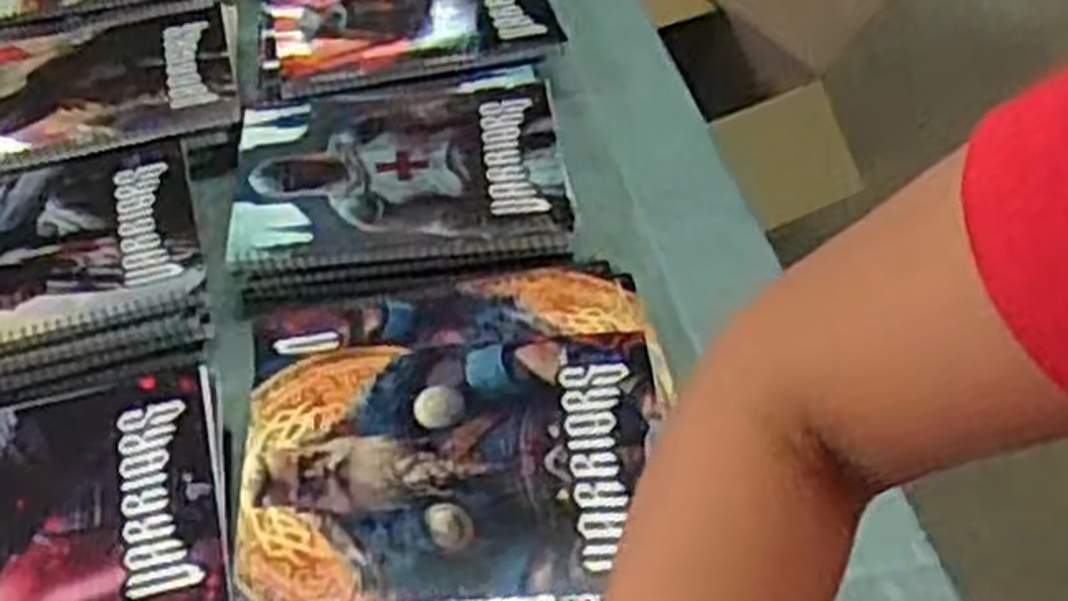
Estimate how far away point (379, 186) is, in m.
0.702
